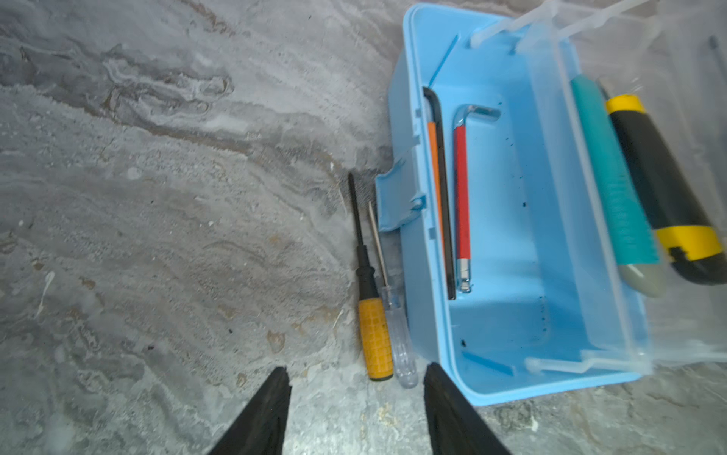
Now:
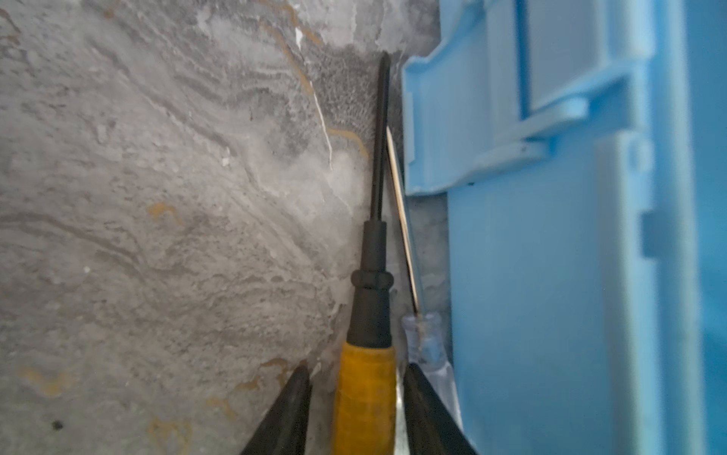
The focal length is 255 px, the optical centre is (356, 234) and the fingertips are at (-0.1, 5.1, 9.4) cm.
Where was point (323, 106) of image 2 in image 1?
[342, 193]
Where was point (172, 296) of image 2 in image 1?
[278, 276]
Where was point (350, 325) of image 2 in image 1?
[358, 291]
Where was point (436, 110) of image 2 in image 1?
[389, 195]
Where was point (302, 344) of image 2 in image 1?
[334, 300]
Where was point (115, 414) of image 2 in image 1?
[253, 328]
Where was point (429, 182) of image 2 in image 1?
[388, 225]
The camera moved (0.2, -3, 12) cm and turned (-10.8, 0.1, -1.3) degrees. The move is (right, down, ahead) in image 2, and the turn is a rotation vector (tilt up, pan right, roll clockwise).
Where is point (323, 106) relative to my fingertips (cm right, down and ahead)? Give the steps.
In image 1: (342, 193)
Lens distortion: small
Without the rotation = (342, 193) rotated by (10.8, -0.1, 1.3) degrees = (342, 141)
Disparity in y = 141 - 106 = 35 px
Pixels from centre = 141 - 234 = -93 px
Depth = (focal length × move down - pixels from centre × move ahead) / disparity = (255 × (-3) - (-93) × 12) / 35 = (-765 - (-1116)) / 35 = 351 / 35 = 10.0 cm
Right of the camera ≈ -1.3 cm
Down from the camera ≈ -4.8 cm
From the fingertips = (right, down, depth) - fingertips = (-1.3, -4.8, 10.0) - (-0.1, 5.1, 9.4) = (-1.2, -9.9, 0.6) cm
Between the fingers? no
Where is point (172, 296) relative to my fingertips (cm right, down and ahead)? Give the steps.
In image 1: (278, 276)
Lens distortion: small
Without the rotation = (278, 276) rotated by (10.8, -0.1, 1.3) degrees = (278, 226)
Disparity in x = 278 - 172 = 106 px
Pixels from centre = 278 - 356 = -78 px
Depth = (focal length × move right - pixels from centre × move ahead) / disparity = (255 × 0.2 - (-78) × 12) / 106 = (51 - (-936)) / 106 = 987 / 106 = 9.3 cm
Right of the camera ≈ -6.7 cm
Down from the camera ≈ 2.1 cm
From the fingertips = (right, down, depth) - fingertips = (-6.7, 2.1, 9.3) - (-0.1, 5.1, 9.4) = (-6.6, -3.0, -0.1) cm
Between the fingers? no
